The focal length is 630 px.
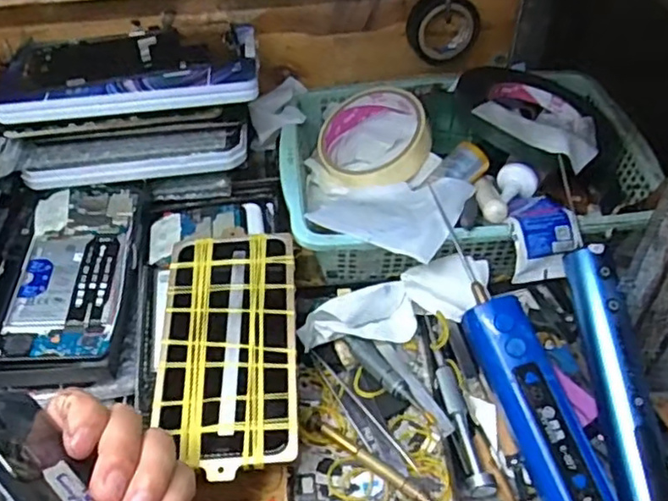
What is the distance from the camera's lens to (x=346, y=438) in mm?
391

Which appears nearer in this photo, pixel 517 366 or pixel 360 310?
pixel 517 366

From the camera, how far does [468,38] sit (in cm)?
50.6

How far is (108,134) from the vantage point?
1.565 ft

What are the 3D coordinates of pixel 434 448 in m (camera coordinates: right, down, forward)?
(0.062, 0.122, 0.389)

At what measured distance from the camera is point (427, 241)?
41.2 cm

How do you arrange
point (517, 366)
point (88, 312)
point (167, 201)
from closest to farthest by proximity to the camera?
point (517, 366) → point (88, 312) → point (167, 201)

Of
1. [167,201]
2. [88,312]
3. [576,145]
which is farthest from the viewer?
[167,201]

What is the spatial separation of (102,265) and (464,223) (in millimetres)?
247

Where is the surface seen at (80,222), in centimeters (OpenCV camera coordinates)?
(-18.7, -2.1, 45.8)

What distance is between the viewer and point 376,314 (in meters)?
0.438

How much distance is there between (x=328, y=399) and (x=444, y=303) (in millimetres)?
104

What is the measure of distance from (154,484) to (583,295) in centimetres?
27.4

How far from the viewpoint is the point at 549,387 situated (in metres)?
0.359

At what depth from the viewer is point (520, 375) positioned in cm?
36.3

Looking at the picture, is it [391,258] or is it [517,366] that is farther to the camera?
[391,258]

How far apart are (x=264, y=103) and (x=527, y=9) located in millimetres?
224

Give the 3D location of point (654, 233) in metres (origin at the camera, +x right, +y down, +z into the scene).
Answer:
(0.178, -0.010, 0.356)

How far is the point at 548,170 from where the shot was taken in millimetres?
473

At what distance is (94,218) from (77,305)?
8.5 cm

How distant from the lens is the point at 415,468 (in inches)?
14.74

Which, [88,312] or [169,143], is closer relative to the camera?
[88,312]

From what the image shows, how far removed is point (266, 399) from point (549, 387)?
6.37 inches
